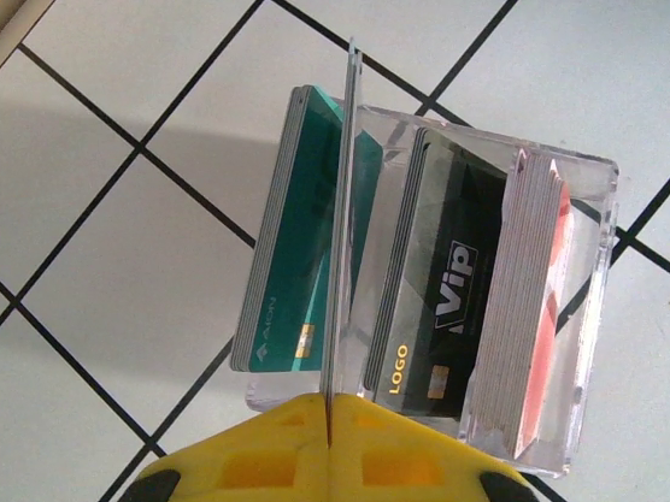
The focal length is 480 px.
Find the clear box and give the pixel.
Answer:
[591, 216]

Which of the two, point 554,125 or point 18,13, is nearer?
point 554,125

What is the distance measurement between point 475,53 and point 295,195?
137mm

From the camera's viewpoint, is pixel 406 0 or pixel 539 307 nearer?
pixel 539 307

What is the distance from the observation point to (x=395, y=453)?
72 millimetres

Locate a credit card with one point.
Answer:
(344, 222)

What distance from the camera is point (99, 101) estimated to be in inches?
9.40

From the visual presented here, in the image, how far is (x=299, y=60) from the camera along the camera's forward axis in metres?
0.227

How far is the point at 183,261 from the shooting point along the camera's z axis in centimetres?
22.2

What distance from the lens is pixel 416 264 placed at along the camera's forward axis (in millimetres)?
153

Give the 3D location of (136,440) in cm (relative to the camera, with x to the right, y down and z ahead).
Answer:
(-9.1, 8.6, 21.4)

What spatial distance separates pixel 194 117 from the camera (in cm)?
23.0

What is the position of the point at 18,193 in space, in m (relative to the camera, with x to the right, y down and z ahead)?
(-0.164, -0.030, 0.239)

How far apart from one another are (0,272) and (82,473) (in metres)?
0.108

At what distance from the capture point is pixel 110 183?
0.762 ft

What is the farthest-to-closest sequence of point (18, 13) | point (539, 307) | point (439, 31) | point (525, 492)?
point (18, 13) > point (439, 31) > point (539, 307) > point (525, 492)

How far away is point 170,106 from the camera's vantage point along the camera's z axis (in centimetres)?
23.3

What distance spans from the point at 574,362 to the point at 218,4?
0.233m

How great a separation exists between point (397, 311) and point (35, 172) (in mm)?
204
